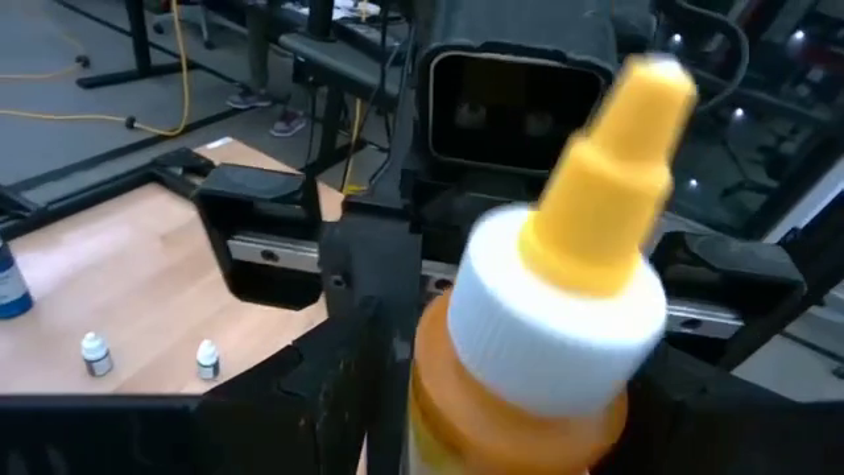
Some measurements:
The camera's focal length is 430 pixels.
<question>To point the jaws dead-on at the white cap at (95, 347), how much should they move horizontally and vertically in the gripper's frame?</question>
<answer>Shift 12.2 inches to the left and 6.5 inches down.</answer>
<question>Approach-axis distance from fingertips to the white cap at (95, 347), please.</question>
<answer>Roughly 9.0 inches.</answer>
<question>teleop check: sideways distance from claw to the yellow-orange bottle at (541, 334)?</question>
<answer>0.2 inches to the right, roughly.</answer>
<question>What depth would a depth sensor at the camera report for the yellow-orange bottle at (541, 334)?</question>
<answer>2.1 inches or so.</answer>
